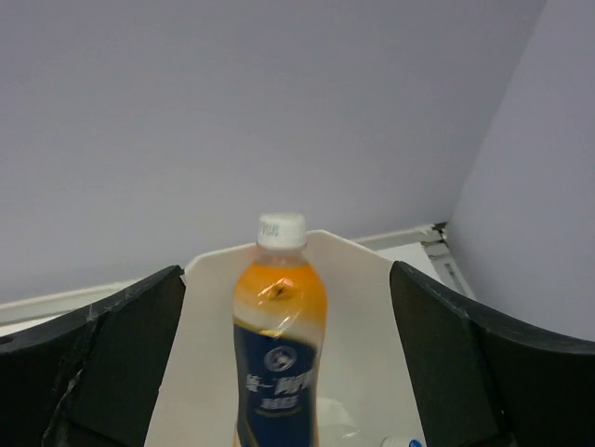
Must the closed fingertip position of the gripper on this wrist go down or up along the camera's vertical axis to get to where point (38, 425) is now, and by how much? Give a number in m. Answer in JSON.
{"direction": "down", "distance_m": 0.018}

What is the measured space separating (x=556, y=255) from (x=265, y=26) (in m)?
0.385

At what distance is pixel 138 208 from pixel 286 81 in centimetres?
24.3

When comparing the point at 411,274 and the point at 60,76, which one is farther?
the point at 60,76

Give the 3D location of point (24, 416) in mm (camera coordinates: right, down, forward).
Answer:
(-49, 34, 65)

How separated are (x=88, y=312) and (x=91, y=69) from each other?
31.3 centimetres

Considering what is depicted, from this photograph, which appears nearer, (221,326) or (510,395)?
(510,395)

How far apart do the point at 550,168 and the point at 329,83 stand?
9.87 inches

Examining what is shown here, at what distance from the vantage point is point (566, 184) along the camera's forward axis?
369 millimetres

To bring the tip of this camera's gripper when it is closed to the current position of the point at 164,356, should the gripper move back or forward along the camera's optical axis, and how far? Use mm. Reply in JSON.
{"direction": "back", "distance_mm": 20}

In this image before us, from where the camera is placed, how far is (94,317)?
92mm

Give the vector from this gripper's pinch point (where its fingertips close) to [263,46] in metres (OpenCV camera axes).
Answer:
(-0.029, -0.189, 0.195)

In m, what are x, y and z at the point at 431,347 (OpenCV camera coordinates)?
(0.037, 0.034, 0.103)

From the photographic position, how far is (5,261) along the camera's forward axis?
480mm

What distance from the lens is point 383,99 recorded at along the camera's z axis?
0.416 meters

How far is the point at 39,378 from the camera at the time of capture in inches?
2.67

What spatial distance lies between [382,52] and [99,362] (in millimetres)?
379

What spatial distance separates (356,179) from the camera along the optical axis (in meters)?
0.501

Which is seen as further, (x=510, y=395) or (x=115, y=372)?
(x=115, y=372)

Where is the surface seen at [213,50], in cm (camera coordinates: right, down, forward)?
(-8.0, -16.2, 33.8)

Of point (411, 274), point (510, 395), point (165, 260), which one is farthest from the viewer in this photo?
point (165, 260)

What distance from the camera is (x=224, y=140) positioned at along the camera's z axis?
1.356ft

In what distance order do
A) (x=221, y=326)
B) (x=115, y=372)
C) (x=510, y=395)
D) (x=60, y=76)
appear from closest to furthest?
(x=510, y=395) < (x=115, y=372) < (x=221, y=326) < (x=60, y=76)

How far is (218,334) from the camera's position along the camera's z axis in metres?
0.264

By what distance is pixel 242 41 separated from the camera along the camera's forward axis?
337 millimetres

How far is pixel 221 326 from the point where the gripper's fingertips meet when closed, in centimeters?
13.7

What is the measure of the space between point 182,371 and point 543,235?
1.317 feet
